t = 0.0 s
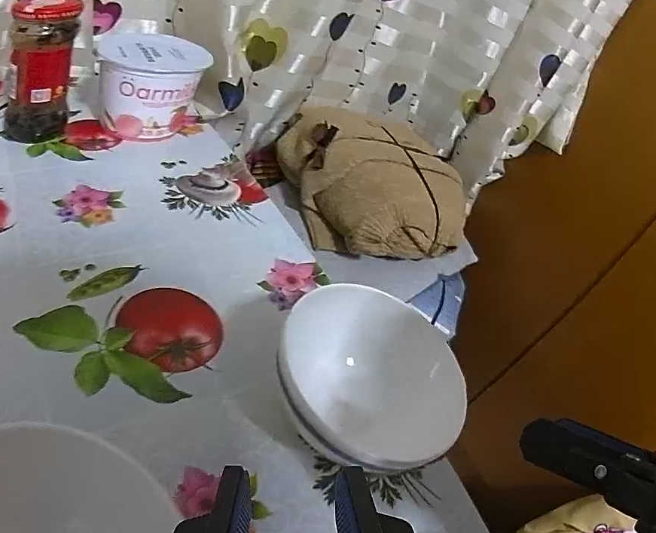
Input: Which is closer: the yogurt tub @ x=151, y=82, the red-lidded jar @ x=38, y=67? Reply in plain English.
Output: The closer one is the red-lidded jar.
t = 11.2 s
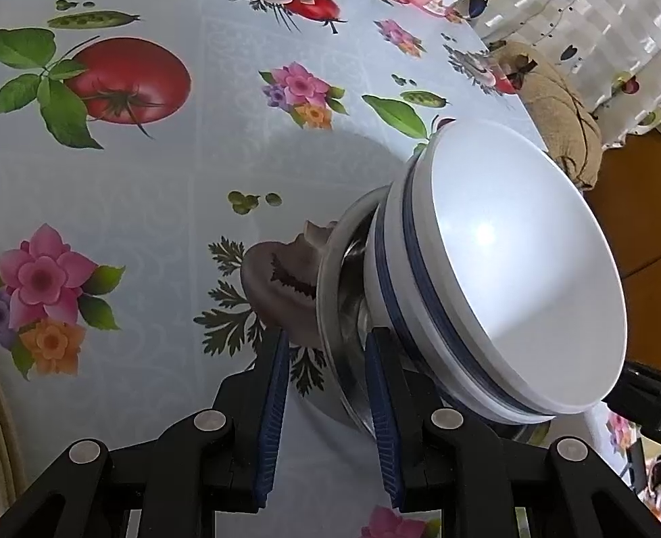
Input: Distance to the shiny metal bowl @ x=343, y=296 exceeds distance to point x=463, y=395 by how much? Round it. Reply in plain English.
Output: The gap is 3 cm.
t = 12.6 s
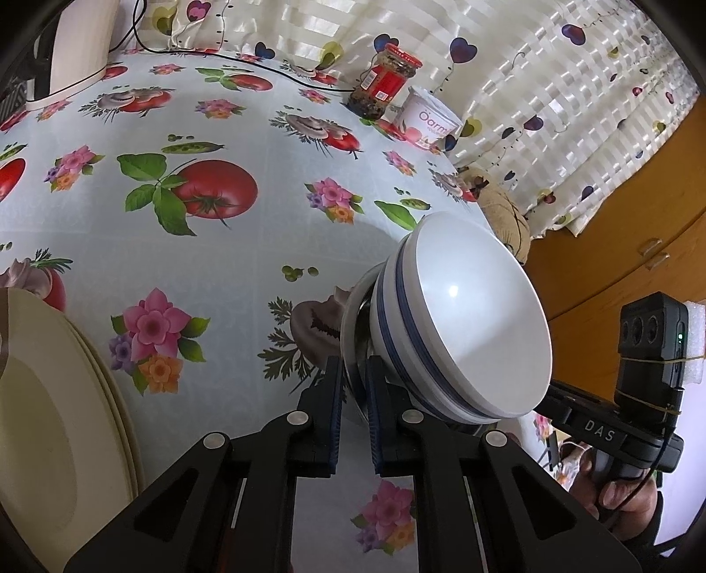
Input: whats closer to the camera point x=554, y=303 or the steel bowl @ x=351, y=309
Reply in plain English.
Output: That would be the steel bowl @ x=351, y=309.
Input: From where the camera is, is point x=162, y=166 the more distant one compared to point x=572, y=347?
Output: no
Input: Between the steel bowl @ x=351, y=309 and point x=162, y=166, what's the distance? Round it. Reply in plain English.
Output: ~18 cm
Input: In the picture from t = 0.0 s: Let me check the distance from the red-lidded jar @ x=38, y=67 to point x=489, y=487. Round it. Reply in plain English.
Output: Best guess: 118 cm.
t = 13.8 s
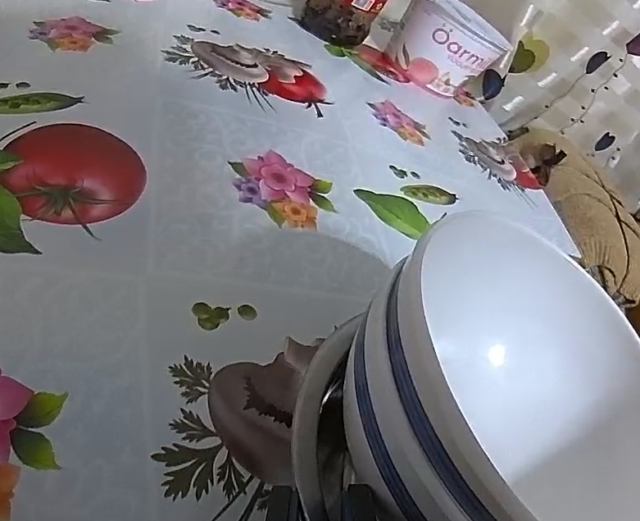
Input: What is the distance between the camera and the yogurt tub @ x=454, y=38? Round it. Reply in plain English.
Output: It's 43 cm away.
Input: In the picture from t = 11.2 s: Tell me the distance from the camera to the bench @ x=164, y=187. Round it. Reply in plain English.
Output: That's 17 cm.
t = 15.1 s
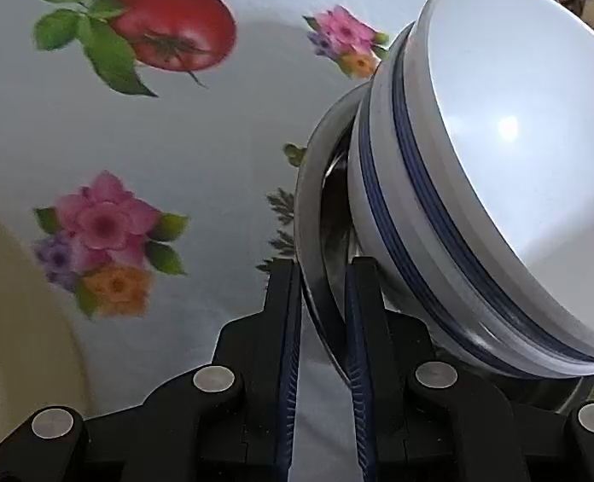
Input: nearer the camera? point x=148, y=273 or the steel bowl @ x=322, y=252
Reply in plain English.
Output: That's the steel bowl @ x=322, y=252.
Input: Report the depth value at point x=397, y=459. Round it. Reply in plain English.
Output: 7 cm, roughly.
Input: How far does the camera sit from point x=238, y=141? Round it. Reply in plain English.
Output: Somewhere near 23 cm.
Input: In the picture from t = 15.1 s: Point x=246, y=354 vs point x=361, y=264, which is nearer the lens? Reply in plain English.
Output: It looks like point x=246, y=354 is nearer.
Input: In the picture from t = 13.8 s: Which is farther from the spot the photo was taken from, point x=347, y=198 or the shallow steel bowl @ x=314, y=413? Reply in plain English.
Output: My answer is point x=347, y=198.
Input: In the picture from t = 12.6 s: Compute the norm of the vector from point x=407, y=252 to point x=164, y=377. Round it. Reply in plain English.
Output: Looks like 13 cm.
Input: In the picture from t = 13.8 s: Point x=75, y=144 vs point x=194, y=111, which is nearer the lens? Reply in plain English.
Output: Point x=75, y=144.
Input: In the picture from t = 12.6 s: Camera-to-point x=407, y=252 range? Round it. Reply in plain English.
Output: Approximately 11 cm.
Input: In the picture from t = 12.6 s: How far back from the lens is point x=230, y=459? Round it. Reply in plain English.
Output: Somewhere near 6 cm.
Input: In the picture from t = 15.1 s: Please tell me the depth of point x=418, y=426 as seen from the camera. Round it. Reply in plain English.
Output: Close to 8 cm.
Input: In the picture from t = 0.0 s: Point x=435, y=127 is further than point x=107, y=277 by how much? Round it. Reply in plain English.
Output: About 57 cm.
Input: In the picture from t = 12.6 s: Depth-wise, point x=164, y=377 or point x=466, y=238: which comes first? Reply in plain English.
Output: point x=164, y=377
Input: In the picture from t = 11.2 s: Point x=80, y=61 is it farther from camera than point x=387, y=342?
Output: yes
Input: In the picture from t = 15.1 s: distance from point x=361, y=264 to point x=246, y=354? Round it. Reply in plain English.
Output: About 4 cm, straight-line.
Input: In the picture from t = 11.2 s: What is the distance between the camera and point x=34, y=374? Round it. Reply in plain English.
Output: Approximately 11 cm.
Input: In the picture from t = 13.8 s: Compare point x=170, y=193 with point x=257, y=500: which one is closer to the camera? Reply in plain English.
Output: It looks like point x=257, y=500 is nearer.
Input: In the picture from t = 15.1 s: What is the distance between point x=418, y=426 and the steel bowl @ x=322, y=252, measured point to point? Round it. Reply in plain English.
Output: It comes to 6 cm.
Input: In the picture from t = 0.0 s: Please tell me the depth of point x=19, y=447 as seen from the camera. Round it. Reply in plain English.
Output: Estimated at 13 cm.
